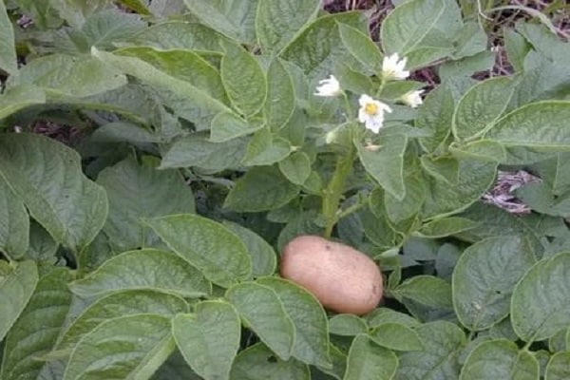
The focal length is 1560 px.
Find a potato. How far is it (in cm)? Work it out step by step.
Position in the image: (333, 274)
Opposite edges: (283, 249), (381, 297)
Size in the image = √((381 − 283)² + (297 − 249)²) = 109 px
Actual size ≈ 9.3 cm
Depth = focal length × actual size / size in the image = 1560 × 9.3 / 109 = 133.1 cm
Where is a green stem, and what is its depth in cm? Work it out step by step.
Position in the image: (336, 189)
Opposite edges: (325, 237), (351, 129)
Size in the image = √((351 − 325)² + (237 − 129)²) = 111 px
Actual size ≈ 9.5 cm
Depth = focal length × actual size / size in the image = 1560 × 9.5 / 111 = 133.5 cm
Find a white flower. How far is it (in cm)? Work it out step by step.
Position in the image: (371, 113)
Opposite edges: (365, 94), (378, 131)
Size in the image = √((378 − 365)² + (131 − 94)²) = 39 px
Actual size ≈ 3.2 cm
Depth = focal length × actual size / size in the image = 1560 × 3.2 / 39 = 128.0 cm
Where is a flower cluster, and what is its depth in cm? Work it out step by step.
Position in the image: (368, 102)
Opposite edges: (315, 95), (423, 90)
Size in the image = √((423 − 315)² + (95 − 90)²) = 108 px
Actual size ≈ 8.9 cm
Depth = focal length × actual size / size in the image = 1560 × 8.9 / 108 = 128.6 cm
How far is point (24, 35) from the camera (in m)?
1.573
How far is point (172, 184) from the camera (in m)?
1.397
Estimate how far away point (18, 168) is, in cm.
136.4
